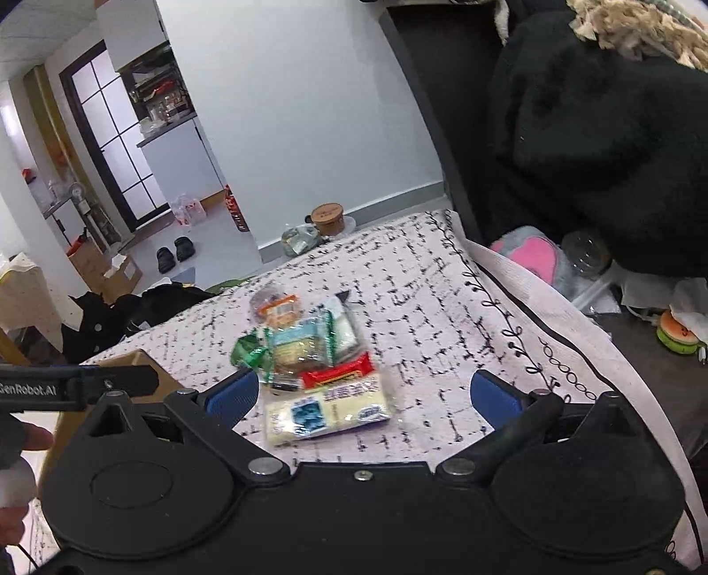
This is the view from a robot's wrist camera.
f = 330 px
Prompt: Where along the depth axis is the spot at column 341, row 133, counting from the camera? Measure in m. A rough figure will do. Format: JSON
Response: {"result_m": 1.3}

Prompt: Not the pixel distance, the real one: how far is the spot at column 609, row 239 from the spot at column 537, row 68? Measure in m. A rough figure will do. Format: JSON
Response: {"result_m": 0.2}

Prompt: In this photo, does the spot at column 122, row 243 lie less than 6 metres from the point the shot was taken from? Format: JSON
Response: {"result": true}

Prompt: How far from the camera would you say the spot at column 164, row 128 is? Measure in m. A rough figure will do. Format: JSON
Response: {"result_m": 2.0}

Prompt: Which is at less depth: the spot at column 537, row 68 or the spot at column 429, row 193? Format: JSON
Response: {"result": "spot at column 537, row 68"}

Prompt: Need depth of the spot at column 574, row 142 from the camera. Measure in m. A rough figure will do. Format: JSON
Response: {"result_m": 0.2}

